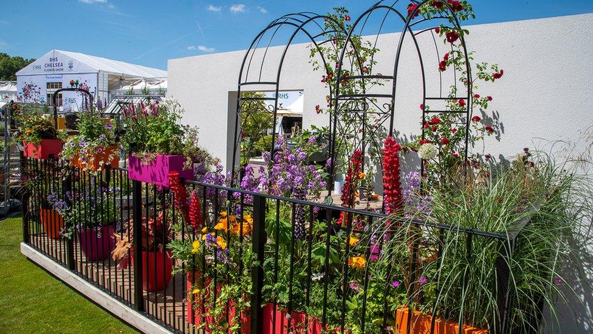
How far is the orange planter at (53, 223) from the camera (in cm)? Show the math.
Edges: (51, 209), (51, 239)
Real span ≈ 35.0 cm
Apparent span = 239 - 209 = 30 px
Focal length ≈ 400 px
Depth = focal length * real span / apparent span = 400 * 35.0 / 30 = 466.7 cm
